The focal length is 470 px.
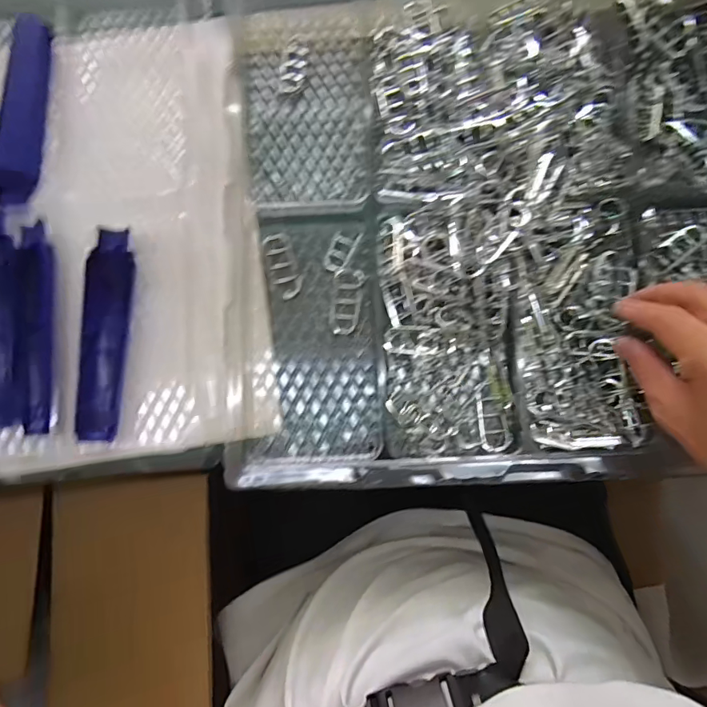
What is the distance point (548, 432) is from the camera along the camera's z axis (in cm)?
34.8

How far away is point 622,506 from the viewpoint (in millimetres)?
801

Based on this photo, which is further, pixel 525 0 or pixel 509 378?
pixel 525 0

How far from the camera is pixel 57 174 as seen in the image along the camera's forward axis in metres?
0.39

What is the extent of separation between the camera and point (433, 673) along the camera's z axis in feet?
1.02

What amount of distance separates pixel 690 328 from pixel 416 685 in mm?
282

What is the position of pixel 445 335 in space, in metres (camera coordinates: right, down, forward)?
(0.071, -0.014, 0.363)

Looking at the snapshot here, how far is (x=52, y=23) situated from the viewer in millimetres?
417

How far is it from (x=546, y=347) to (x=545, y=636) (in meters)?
0.21

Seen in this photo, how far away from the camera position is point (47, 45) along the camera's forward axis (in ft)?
1.36

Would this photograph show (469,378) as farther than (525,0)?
No

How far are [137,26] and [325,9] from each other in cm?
17.3

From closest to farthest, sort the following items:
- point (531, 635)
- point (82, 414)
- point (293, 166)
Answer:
point (531, 635) < point (82, 414) < point (293, 166)

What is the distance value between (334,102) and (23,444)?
37.9cm

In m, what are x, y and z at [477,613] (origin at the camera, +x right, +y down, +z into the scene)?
(0.089, 0.186, 0.338)

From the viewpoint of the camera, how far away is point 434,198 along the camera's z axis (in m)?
0.37

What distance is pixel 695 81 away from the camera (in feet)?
1.31

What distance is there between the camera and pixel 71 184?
0.39m

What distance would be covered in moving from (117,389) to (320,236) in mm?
202

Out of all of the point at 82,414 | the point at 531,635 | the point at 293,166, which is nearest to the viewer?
the point at 531,635

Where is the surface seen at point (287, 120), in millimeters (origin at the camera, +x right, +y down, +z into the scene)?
(-57, -203, 410)

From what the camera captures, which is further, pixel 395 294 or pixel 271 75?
pixel 271 75

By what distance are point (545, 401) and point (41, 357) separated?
38.9 centimetres
